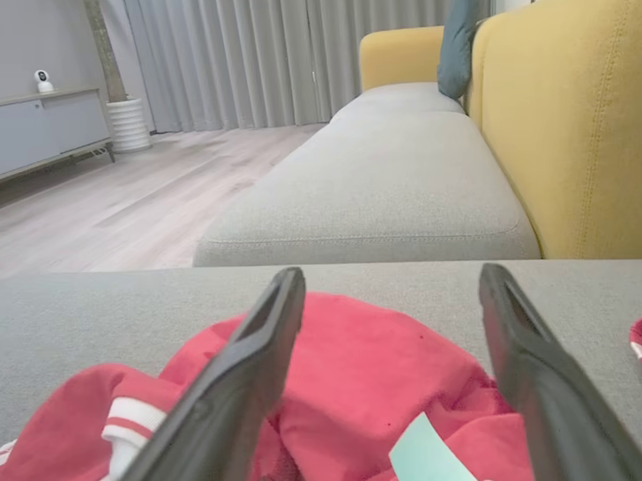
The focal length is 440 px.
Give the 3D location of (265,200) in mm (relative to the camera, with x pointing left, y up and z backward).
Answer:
(97, 71, -797)

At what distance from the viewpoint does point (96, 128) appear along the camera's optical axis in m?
3.071

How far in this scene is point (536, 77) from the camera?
69.1 centimetres

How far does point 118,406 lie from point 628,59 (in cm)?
56.5

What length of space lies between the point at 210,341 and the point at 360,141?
92.7cm

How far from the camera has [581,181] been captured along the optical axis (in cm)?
51.8

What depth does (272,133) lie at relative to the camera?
142.46 inches

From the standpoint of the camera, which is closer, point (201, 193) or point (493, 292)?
point (493, 292)

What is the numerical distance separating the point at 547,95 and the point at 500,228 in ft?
0.708

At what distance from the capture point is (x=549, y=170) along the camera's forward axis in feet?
1.968

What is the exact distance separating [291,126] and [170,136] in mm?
1060

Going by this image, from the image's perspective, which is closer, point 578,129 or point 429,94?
point 578,129

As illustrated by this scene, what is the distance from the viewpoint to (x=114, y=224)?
1962 mm

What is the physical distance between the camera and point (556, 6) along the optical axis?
26.30 inches

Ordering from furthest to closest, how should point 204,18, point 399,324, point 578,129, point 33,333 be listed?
point 204,18 > point 578,129 > point 33,333 > point 399,324

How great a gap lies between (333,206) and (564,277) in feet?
1.345

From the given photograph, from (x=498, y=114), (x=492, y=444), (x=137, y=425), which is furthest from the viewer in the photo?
(x=498, y=114)

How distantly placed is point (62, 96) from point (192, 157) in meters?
0.788

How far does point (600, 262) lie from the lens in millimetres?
424

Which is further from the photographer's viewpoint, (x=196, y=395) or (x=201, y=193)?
(x=201, y=193)

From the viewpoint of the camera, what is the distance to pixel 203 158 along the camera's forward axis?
3.025 meters

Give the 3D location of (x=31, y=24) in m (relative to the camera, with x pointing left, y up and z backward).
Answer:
(1.833, 1.381, -2.994)

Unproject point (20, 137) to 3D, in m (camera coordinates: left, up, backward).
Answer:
(1.589, 0.548, -2.531)
